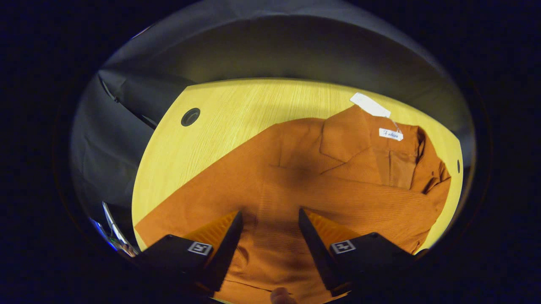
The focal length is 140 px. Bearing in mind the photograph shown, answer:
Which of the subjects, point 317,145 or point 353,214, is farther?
point 317,145

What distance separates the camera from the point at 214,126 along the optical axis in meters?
0.244

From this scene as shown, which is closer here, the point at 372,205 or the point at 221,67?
the point at 372,205

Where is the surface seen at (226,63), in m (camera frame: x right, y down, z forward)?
(-0.097, -0.228, 0.220)

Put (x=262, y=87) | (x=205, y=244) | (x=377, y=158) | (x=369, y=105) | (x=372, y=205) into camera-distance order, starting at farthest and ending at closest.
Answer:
(x=262, y=87) → (x=369, y=105) → (x=377, y=158) → (x=372, y=205) → (x=205, y=244)

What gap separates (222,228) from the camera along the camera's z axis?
0.330 feet

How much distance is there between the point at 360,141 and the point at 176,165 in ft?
1.081

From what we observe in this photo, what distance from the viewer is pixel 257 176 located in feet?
0.575

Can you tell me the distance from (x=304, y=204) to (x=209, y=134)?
21.4cm

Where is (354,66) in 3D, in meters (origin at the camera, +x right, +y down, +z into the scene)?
(0.155, -0.189, 0.163)

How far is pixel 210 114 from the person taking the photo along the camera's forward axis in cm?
26.1

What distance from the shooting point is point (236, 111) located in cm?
24.8

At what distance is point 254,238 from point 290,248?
0.160ft

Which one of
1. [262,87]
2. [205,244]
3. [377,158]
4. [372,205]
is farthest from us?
[262,87]

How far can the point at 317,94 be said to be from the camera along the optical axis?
22.9 cm

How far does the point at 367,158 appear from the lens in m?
0.155

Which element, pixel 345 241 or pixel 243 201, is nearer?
pixel 345 241

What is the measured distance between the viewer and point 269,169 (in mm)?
175

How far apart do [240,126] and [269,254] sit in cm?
23.1

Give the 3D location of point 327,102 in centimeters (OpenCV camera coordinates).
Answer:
(10.4, -11.2, 21.9)

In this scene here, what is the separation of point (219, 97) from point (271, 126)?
0.183 meters

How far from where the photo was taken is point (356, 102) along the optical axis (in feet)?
0.682
